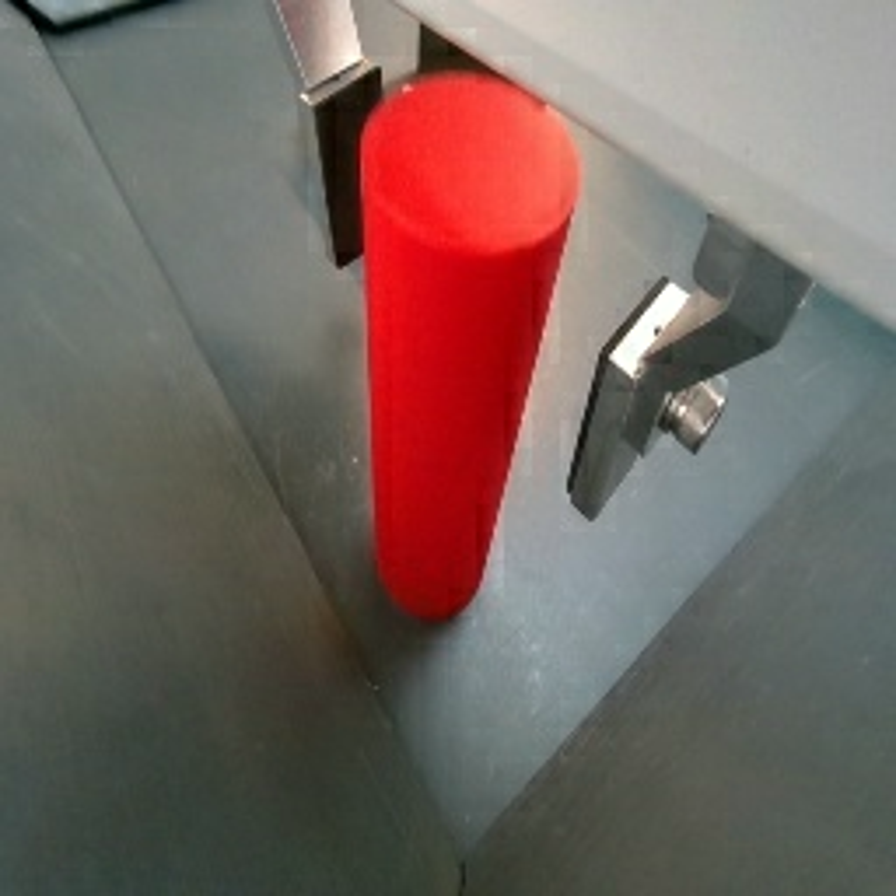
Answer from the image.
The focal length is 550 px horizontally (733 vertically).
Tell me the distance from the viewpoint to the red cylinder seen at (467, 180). Close to 117 millimetres.
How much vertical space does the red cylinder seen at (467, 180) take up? Its top is 150 millimetres up.
